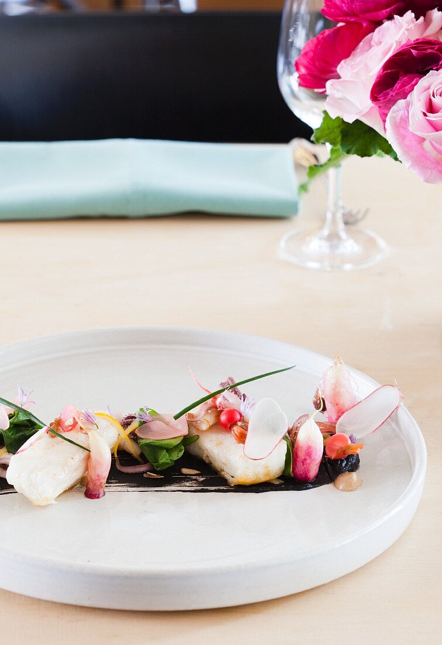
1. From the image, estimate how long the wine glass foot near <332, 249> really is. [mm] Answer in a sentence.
The longest visible dimension of the wine glass foot near <332, 249> is 76 millimeters.
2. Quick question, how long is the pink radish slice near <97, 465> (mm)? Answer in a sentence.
The span of the pink radish slice near <97, 465> along its longest direction is 30 millimeters.
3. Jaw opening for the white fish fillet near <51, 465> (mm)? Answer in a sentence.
Side to side, the width of the white fish fillet near <51, 465> is about 27 millimeters.
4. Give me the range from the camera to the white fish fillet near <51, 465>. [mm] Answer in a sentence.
From the viewpoint of this photo, the white fish fillet near <51, 465> is 493 millimeters away.
